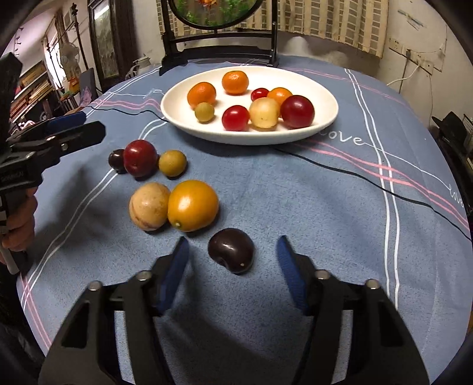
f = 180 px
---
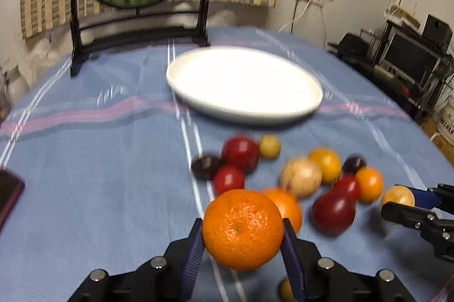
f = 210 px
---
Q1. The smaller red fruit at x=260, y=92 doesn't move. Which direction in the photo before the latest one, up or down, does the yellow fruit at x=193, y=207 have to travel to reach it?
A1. up

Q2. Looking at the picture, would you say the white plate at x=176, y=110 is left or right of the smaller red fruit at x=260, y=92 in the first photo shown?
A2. left

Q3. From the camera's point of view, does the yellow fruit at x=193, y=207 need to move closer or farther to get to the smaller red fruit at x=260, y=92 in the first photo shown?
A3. farther

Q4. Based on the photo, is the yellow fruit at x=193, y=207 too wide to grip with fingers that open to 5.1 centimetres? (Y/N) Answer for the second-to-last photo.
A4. N

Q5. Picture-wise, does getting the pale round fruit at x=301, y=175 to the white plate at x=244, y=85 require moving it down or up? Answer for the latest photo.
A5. up

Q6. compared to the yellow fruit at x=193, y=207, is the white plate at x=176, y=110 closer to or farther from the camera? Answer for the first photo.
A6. farther

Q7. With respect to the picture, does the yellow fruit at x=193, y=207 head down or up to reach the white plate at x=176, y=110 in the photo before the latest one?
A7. up

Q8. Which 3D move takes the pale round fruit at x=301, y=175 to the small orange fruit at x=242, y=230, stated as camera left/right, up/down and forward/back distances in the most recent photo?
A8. 5.5 centimetres left; 2.5 centimetres down; 8.7 centimetres back

